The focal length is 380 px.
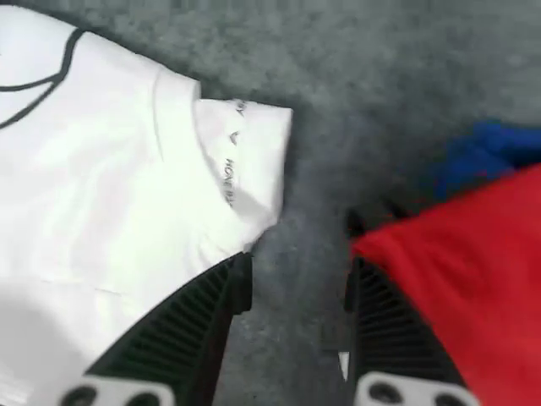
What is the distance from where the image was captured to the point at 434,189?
206mm

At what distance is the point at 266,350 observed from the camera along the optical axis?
0.690 feet

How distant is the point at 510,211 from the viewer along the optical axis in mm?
149

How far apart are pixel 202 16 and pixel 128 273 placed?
5.39 inches

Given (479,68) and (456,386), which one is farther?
(479,68)

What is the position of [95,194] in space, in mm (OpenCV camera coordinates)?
(-87, -2, 194)

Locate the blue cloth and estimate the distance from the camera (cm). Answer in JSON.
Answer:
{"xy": [490, 152], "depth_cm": 18.8}

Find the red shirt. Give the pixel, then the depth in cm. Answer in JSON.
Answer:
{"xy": [473, 271], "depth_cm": 14.1}

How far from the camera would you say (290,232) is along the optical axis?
0.675 feet

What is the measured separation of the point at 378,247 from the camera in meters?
0.143

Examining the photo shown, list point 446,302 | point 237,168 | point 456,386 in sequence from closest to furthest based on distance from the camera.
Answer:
point 456,386
point 446,302
point 237,168

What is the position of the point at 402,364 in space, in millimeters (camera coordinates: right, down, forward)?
(29, 35, 82)

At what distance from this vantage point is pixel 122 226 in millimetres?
198

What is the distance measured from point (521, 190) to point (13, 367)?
25.4 centimetres

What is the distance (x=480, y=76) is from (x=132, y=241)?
20.4 cm

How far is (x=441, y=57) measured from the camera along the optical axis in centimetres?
20.4

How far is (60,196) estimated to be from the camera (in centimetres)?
19.3

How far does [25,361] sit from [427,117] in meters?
0.247

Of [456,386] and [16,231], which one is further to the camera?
[16,231]
